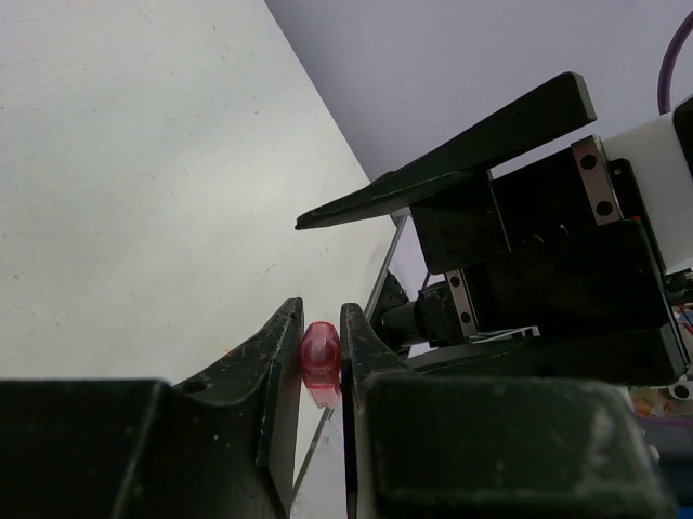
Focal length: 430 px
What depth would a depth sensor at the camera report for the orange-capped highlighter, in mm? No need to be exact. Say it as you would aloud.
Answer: One hundred twenty-six millimetres.
